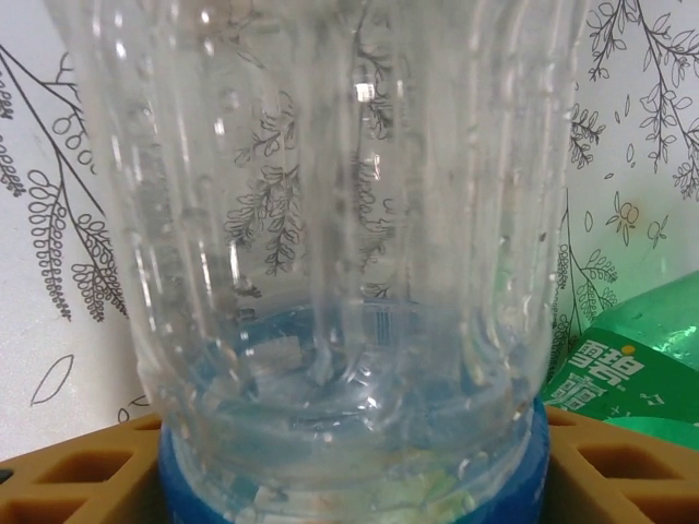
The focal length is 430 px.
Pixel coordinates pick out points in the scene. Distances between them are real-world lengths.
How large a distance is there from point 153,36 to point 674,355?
135 mm

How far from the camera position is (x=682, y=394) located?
3.90 inches

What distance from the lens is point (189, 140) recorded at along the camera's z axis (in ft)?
0.281

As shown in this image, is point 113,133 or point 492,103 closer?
point 113,133

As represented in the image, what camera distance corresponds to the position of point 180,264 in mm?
93

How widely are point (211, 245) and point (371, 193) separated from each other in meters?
0.039

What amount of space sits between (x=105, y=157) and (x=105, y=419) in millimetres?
58

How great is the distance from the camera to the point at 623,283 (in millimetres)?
144

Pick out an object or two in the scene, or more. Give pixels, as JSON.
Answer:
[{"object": "clear bottle", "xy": [350, 273]}]

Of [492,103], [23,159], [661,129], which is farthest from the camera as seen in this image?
[661,129]

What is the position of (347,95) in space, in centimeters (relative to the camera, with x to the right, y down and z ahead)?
(0.1, -3.7, 9.4)

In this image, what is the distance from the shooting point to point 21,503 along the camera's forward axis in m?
0.059

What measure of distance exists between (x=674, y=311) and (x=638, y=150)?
0.051 meters

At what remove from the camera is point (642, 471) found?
0.217ft

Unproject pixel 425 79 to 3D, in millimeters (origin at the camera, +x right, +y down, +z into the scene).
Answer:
(19, -42, 98)

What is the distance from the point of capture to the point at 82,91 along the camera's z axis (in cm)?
7.8

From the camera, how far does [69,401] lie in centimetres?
9.2

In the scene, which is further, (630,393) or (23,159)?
(630,393)
